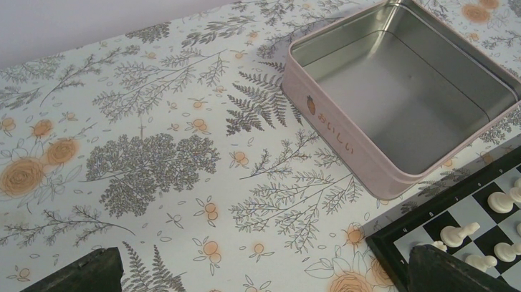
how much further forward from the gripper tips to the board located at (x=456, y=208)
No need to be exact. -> 0.17 meters
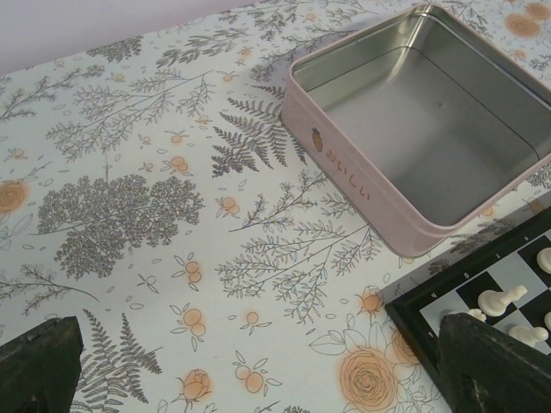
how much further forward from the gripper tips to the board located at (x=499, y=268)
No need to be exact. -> 0.17 meters
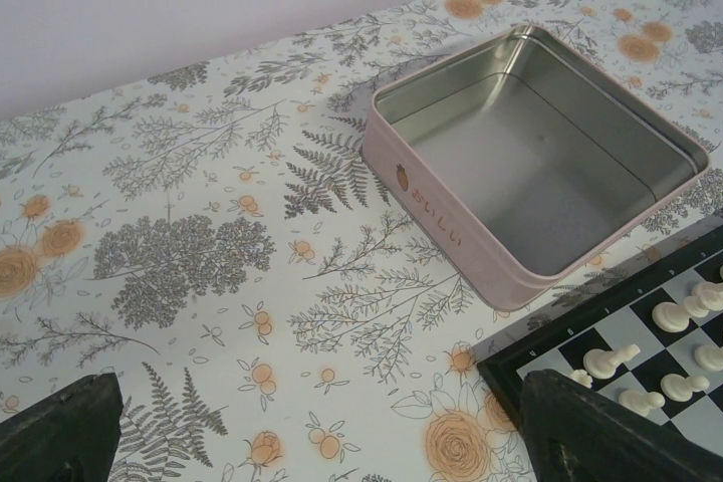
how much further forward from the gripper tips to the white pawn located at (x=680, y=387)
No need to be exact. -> 0.13 meters
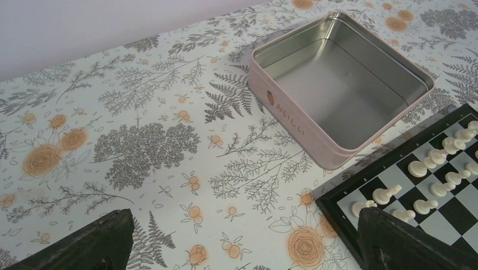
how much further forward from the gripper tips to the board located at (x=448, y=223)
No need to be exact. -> 0.13 meters
